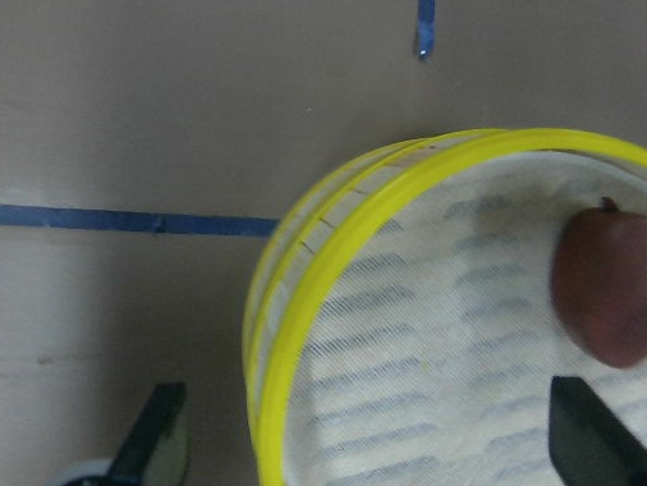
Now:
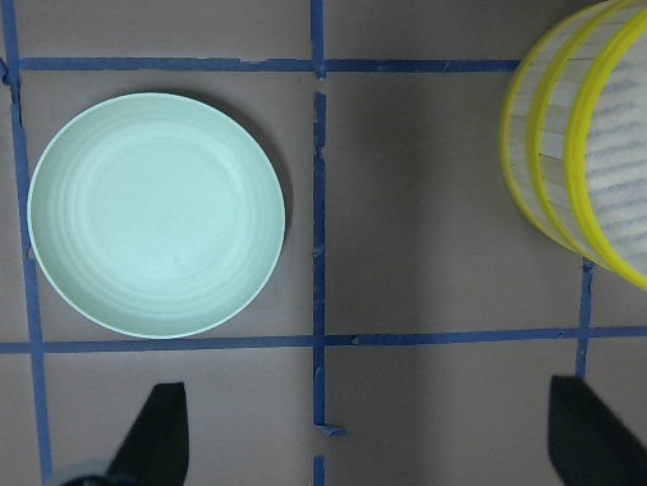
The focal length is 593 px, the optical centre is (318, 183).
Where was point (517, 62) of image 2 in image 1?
[273, 222]
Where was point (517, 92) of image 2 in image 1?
[260, 274]
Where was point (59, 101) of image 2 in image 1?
out of view
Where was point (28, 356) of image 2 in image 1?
out of view
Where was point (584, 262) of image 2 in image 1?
out of view
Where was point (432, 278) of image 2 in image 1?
out of view
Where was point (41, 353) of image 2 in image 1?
out of view
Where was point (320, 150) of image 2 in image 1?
out of view
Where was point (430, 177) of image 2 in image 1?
[128, 397]
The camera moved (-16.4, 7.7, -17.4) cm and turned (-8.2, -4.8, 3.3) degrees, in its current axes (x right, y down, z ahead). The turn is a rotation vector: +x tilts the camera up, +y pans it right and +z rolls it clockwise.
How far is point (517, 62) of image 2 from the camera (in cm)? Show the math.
Same point in image 1: (273, 222)
Lens distortion: small
Without the rotation = (273, 222) rotated by (8.2, 4.8, -3.3) degrees = (323, 138)
Parallax in x = 323 - 517 = -194 px
Pixels from centre = 323 - 318 = 5 px
Depth = (focal length · move right - pixels from centre · move ahead) / parallax = (593 · (-16.4) - 5 · (-17.4)) / (-194) = (-9725.2 - (-87)) / (-194) = -9638.2 / (-194) = 49.7 cm
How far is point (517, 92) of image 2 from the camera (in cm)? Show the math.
Same point in image 1: (260, 274)
Lens distortion: small
Without the rotation = (260, 274) rotated by (8.2, 4.8, -3.3) degrees = (313, 190)
Parallax in x = 313 - 517 = -204 px
Pixels from centre = 313 - 318 = -5 px
Depth = (focal length · move right - pixels from centre · move ahead) / parallax = (593 · (-16.4) - (-5) · (-17.4)) / (-204) = (-9725.2 - 87) / (-204) = -9812.2 / (-204) = 48.1 cm
